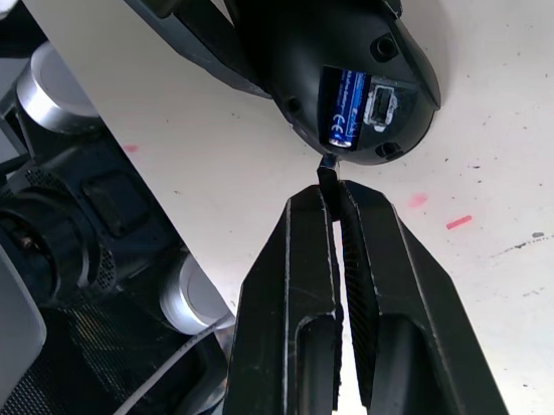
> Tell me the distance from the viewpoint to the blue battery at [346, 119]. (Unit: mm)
~158 mm
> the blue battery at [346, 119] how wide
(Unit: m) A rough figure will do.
~0.01 m
